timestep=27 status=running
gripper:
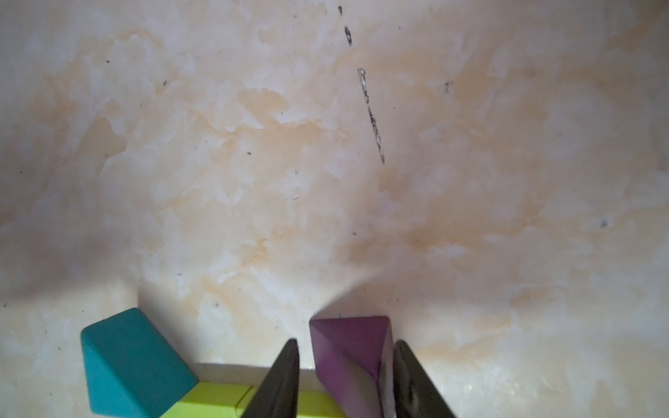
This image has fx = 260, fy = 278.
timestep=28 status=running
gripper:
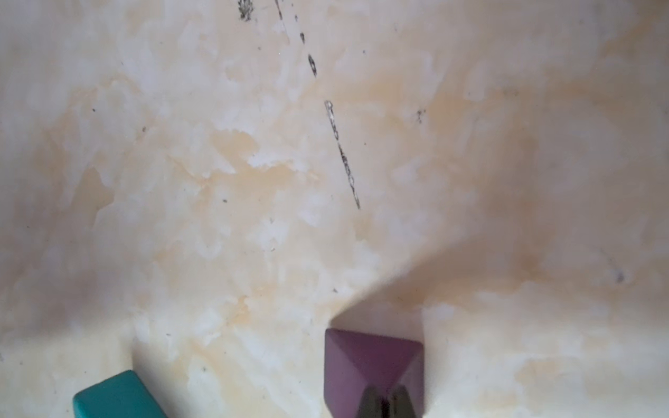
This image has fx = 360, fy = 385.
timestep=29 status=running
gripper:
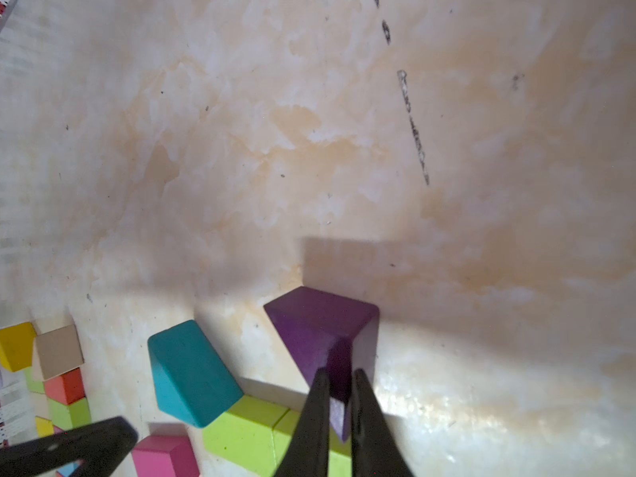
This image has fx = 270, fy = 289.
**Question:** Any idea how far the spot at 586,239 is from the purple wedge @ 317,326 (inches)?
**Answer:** 3.6 in

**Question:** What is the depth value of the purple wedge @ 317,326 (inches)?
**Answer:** 3.8 in

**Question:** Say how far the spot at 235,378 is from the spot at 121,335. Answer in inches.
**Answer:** 5.5 in

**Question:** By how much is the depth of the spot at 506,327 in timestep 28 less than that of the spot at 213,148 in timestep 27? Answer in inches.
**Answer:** 1.1 in

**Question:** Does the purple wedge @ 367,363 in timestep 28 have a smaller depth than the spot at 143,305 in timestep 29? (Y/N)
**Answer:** Y

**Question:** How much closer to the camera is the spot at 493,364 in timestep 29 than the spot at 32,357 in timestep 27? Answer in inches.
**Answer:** 3.8 in

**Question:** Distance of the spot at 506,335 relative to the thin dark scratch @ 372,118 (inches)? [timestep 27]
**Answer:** 4.2 in

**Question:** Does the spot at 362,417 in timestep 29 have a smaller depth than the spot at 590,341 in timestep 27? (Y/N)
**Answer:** Y

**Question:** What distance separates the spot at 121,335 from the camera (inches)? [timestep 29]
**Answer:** 9.6 in

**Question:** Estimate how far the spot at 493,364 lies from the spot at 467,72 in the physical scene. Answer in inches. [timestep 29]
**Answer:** 3.9 in

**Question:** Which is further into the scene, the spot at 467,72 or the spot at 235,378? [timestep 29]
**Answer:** The spot at 235,378

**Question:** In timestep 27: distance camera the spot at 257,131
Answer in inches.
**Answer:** 5.4 in

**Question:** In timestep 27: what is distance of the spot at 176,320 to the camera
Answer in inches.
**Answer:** 6.2 in

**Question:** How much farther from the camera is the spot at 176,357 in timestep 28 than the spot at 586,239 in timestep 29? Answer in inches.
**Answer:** 4.7 in

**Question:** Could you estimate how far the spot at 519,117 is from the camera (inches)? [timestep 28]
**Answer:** 4.4 in

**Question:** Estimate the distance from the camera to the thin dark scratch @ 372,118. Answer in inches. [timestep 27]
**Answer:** 4.8 in

